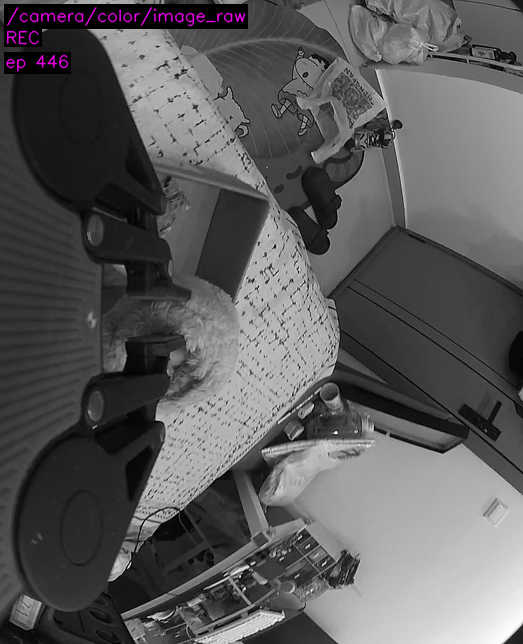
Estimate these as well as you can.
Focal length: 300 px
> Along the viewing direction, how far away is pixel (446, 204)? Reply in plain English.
Around 1082 millimetres.
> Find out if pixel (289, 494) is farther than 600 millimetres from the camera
Yes
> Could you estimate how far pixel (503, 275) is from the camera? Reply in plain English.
Maybe 1054 millimetres.
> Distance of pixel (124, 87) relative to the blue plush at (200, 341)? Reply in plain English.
Roughly 265 millimetres.
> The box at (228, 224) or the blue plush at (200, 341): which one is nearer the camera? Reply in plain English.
The blue plush, it seems.
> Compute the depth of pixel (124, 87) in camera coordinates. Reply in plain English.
Close to 208 millimetres.
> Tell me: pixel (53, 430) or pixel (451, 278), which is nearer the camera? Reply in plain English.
Going with pixel (53, 430).
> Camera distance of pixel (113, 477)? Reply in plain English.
It's roughly 60 millimetres from the lens.
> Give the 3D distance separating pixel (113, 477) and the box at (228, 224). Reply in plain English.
It's about 308 millimetres.
